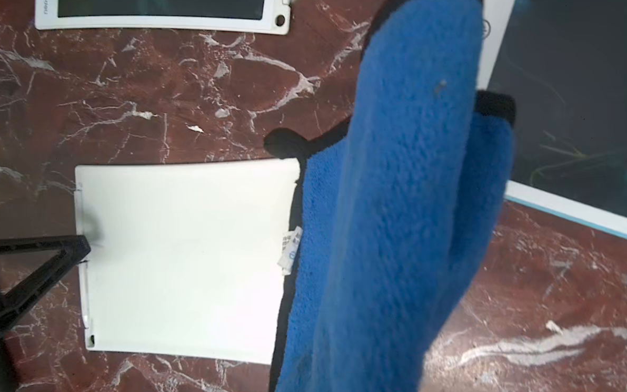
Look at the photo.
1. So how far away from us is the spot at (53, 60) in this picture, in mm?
363 mm.
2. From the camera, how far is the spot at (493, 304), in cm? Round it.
23 cm.
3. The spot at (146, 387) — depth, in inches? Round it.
13 in.
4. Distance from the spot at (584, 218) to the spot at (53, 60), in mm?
455 mm.
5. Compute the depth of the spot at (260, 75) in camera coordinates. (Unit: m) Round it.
0.29 m.
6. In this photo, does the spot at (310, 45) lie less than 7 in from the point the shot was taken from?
Nope.
